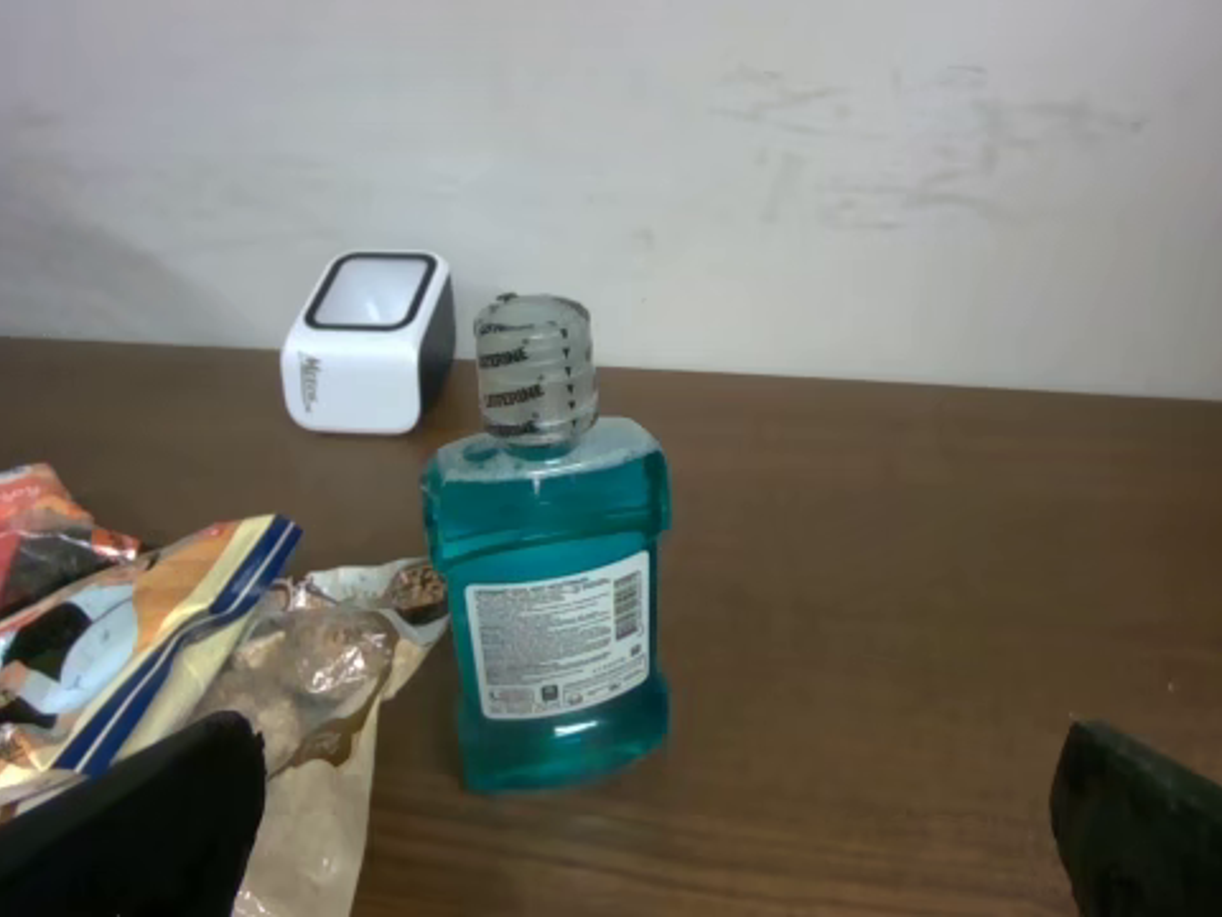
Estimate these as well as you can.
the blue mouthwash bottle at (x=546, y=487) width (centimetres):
7.0
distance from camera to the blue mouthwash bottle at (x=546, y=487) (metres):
0.239
